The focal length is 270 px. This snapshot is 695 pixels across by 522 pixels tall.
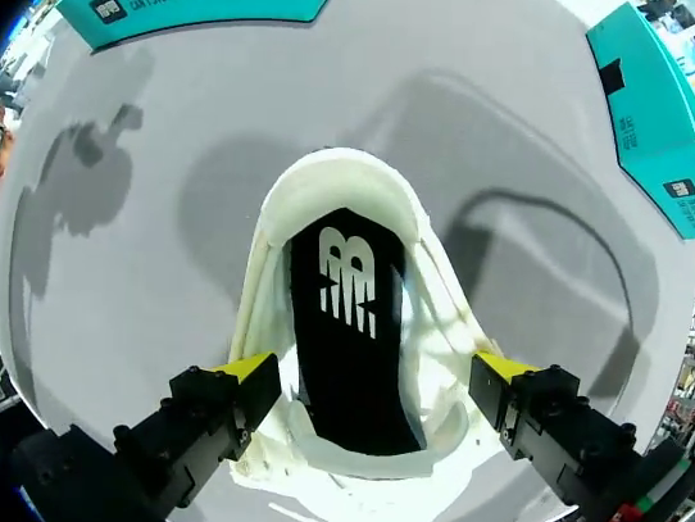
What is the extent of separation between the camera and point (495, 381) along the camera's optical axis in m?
0.076

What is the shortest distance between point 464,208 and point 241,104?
0.195 metres

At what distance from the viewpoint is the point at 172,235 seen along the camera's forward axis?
0.178 m

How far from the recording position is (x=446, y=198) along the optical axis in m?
0.189

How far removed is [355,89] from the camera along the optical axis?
18.5cm

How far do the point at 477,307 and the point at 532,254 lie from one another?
0.071 metres

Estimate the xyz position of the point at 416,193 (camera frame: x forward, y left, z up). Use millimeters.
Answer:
(188, -49, 49)

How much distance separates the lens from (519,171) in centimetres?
19.2

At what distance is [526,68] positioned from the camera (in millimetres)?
194

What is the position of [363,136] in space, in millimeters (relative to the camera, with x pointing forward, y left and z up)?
(185, -10, 91)

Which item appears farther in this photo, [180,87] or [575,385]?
[180,87]

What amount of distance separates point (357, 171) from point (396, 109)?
4.70 inches

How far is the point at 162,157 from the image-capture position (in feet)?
0.581

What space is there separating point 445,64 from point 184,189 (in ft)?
0.809

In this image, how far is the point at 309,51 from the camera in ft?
0.599

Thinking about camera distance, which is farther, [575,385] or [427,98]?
[427,98]

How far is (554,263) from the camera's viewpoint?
195mm

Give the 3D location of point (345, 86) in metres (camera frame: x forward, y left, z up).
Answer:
(0.184, 0.005, 0.138)

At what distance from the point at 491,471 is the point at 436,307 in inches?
10.03

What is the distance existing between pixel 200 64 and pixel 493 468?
499mm

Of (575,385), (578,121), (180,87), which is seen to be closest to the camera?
(575,385)

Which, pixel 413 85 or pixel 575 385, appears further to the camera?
pixel 413 85

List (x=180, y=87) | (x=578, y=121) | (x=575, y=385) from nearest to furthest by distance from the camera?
(x=575, y=385)
(x=180, y=87)
(x=578, y=121)
